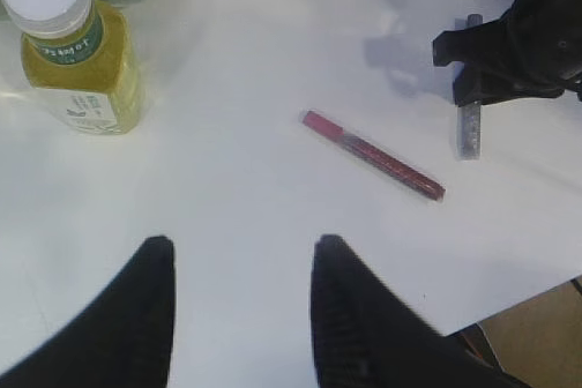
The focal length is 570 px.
> Gripper pointing at the bottle seen at x=80, y=68 with under 5 centimeters of offset from its axis?
(a) No (b) Yes
(a)
> Compute the depth of the bottle seen at x=80, y=68 in camera coordinates.
(a) 16.9 centimeters (b) 33.2 centimeters
(b)
